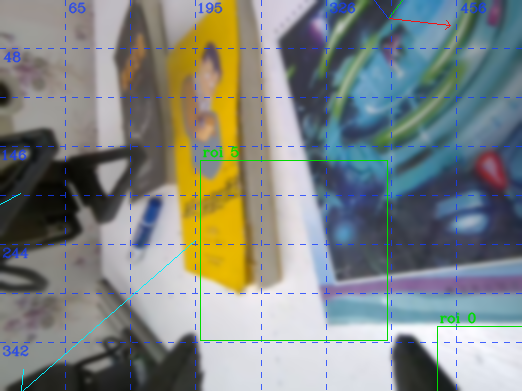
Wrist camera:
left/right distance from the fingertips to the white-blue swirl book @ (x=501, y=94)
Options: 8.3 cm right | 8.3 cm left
8.3 cm right

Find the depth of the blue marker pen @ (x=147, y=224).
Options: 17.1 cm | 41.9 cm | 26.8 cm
41.9 cm

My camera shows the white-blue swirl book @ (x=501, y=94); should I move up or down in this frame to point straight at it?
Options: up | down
up

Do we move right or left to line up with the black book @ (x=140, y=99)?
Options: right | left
left

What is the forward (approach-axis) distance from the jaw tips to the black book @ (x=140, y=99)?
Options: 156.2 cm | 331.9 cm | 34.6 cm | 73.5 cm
34.6 cm

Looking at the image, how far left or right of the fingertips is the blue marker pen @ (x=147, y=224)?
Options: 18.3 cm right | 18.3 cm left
18.3 cm left

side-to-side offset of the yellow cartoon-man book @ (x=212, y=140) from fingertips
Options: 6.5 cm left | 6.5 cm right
6.5 cm left

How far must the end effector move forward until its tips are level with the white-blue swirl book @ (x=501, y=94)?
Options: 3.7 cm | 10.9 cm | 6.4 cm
6.4 cm

